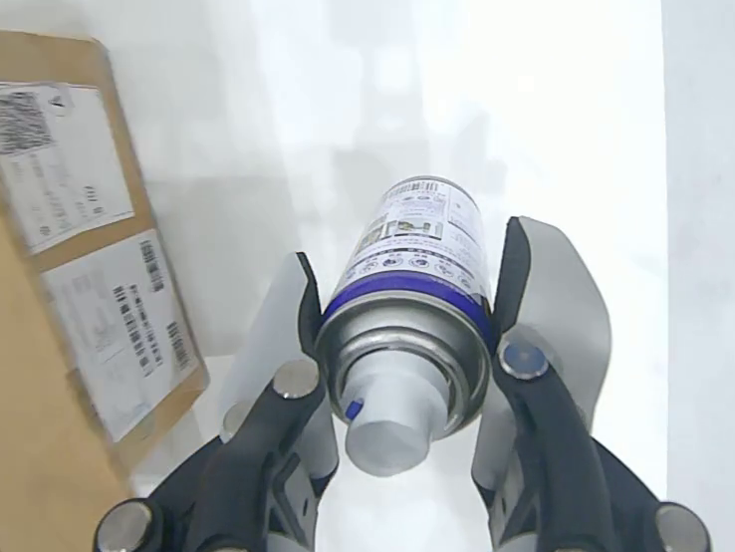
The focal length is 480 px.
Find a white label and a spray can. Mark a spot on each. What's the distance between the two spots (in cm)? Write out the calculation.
White label: at (51, 145), depth ≈ 22.5 cm
Spray can: at (404, 339), depth ≈ 9.7 cm
Gap across the image ≈ 19.4 cm
Depth gap = 22.5 − 9.7 = 12.8 cm
Straight-line distance = √(gap across the image² + depth gap²) = √(19.4² + 12.8²) = 23.2 cm
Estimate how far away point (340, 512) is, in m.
0.360
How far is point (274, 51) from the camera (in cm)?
26.2
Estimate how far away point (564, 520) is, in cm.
6.5
